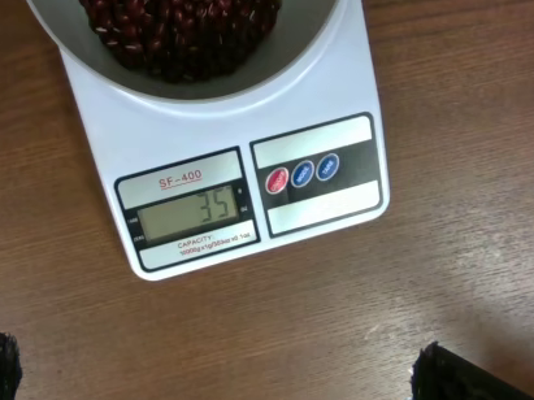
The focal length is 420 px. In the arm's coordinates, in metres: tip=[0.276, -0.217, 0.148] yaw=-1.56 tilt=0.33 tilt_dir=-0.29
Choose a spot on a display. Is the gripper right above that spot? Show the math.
Display: at (207, 208)
Going straight down, the gripper lands at: (197, 241)
Gap right in the picture: about 0.005 m
Gap up in the picture: about 0.019 m
Picture right, in the arm's axes = (cos(yaw), sin(yaw)) = (cos(-1.56), sin(-1.56)) = (0.011, -1.000)
Picture up, in the arm's axes = (-sin(yaw), cos(yaw)) = (1.000, 0.011)
Move = gap right * picture right + gap up * picture up = 0.005 * (0.011, -1.000) + 0.019 * (1.000, 0.011) = (0.019, -0.005) m
Target = tip + move = (0.276, -0.217) + (0.019, -0.005) = (0.295, -0.222) m
Length of the move = sqrt(0.019^2 + (-0.005)^2) = 0.01965 m
Lined up (within 0.02 m)? 0.01965 < 0.02, so yes
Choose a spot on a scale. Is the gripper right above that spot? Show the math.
Scale: at (242, 169)
Going straight down, the gripper lands at: (197, 241)
Gap right in the picture: about 0.023 m
Gap up in the picture: about 0.040 m
Picture right, in the arm's axes = (cos(yaw), sin(yaw)) = (cos(-1.56), sin(-1.56)) = (0.011, -1.000)
Picture up, in the arm's axes = (-sin(yaw), cos(yaw)) = (1.000, 0.011)
Move = gap right * picture right + gap up * picture up = 0.023 * (0.011, -1.000) + 0.040 * (1.000, 0.011) = (0.040, -0.023) m
Target = tip + move = (0.276, -0.217) + (0.040, -0.023) = (0.316, -0.240) m
Length of the move = sqrt(0.040^2 + (-0.023)^2) = 0.046 m
Lined up (within 0.02 m)? 0.046 >= 0.02, so no
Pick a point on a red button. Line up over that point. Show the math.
Red button: at (279, 175)
Going straight down, the gripper lands at: (197, 241)
Gap right in the picture: about 0.044 m
Gap up in the picture: about 0.037 m
Picture right, in the arm's axes = (cos(yaw), sin(yaw)) = (cos(-1.56), sin(-1.56)) = (0.011, -1.000)
Picture up, in the arm's axes = (-sin(yaw), cos(yaw)) = (1.000, 0.011)
Move = gap right * picture right + gap up * picture up = 0.044 * (0.011, -1.000) + 0.037 * (1.000, 0.011) = (0.037, -0.044) m
Target = tip + move = (0.276, -0.217) + (0.037, -0.044) = (0.313, -0.261) m
Length of the move = sqrt(0.037^2 + (-0.044)^2) = 0.057 m
Lined up to begin with (within 0.02 m)? 0.057 >= 0.02, so no
